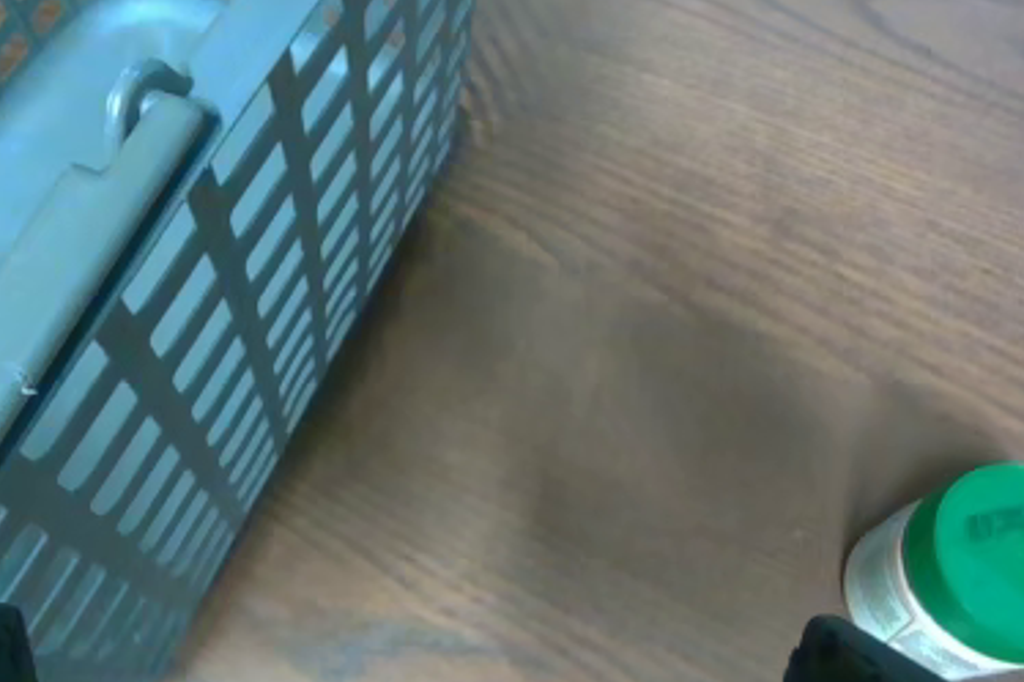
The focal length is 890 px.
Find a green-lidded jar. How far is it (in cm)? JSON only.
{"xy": [992, 573], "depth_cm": 29.7}
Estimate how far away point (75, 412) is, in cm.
17.7
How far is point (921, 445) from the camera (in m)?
0.403
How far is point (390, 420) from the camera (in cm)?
41.9
